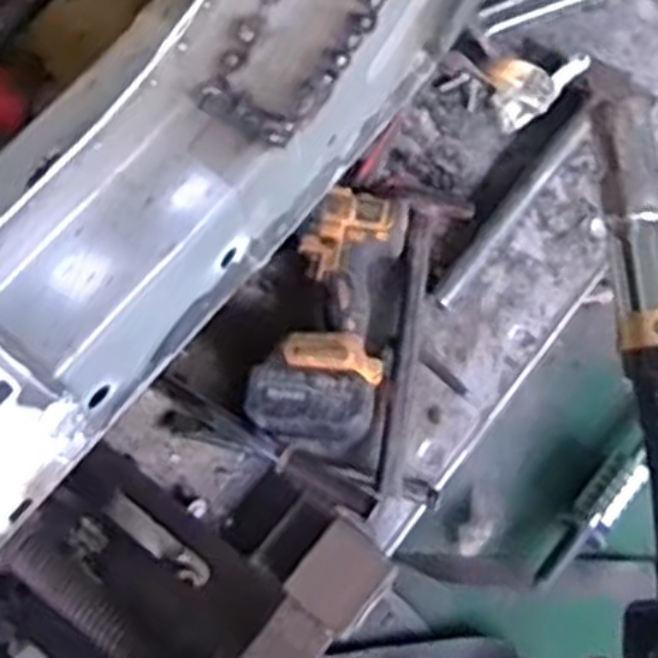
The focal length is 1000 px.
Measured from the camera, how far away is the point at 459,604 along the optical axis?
1.414 meters

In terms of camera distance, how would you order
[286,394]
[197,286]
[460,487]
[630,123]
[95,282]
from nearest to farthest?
[630,123] → [95,282] → [197,286] → [286,394] → [460,487]

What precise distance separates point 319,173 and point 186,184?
0.357 feet

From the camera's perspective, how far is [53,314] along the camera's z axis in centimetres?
52.8

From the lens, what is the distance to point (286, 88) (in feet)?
1.845

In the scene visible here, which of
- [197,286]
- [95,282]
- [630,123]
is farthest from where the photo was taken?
[197,286]

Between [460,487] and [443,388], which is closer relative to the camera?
[443,388]

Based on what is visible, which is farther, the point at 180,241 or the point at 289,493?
the point at 289,493

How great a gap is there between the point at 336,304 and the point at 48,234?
0.439 meters

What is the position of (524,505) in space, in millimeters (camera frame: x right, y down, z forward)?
(282, 255, 1442)

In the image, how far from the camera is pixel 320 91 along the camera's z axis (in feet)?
1.847

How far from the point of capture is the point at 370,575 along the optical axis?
87.7cm

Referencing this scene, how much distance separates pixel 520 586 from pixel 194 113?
3.399ft

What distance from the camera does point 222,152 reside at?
55.7cm

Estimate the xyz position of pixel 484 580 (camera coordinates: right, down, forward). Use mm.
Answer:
(221, 357, 1420)

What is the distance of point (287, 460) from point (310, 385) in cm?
8.0

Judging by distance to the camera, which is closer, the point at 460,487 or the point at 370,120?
the point at 370,120

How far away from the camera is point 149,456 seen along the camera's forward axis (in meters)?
0.969

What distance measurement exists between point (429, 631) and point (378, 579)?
570 millimetres

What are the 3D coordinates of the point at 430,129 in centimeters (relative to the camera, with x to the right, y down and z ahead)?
(10.9, -21.3, 106.7)

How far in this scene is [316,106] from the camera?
56.6 cm

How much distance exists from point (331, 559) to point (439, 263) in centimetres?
31.3

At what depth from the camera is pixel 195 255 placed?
0.563 metres
